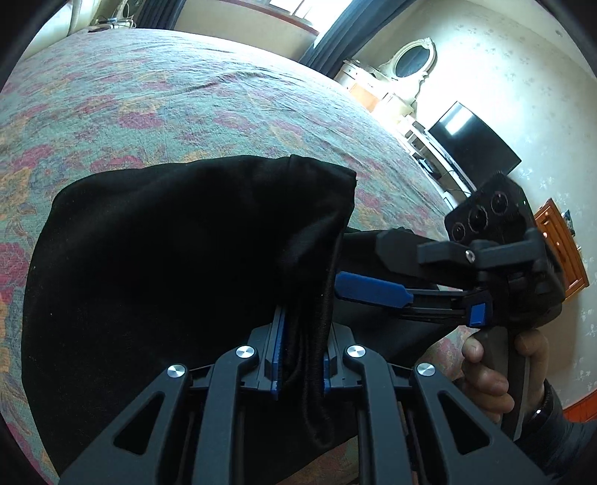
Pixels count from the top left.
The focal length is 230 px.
[request] distance from camera to the point at (434,82)?
1) 358 centimeters 2) 171 centimeters 3) 82 centimeters
[reply] 2) 171 centimeters
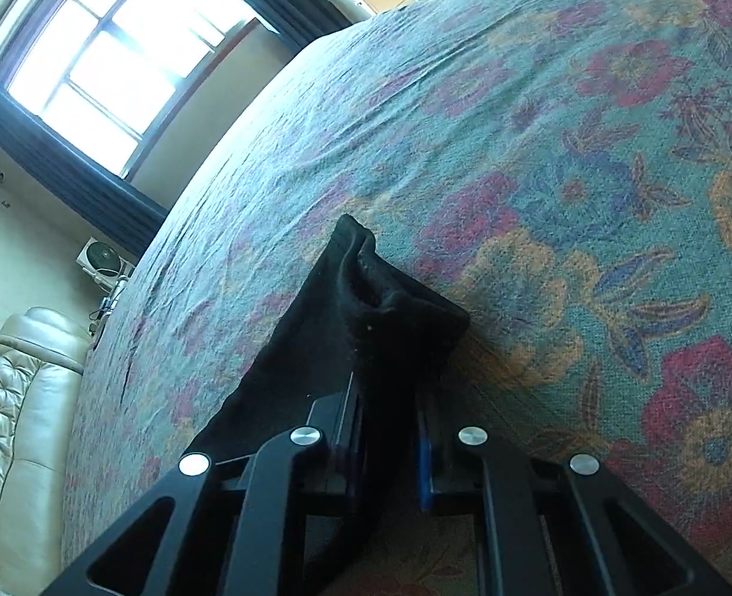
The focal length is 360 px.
[request] distance from camera to the point at (93,255)?
1) 469 centimeters 2) 222 centimeters
[reply] 2) 222 centimeters
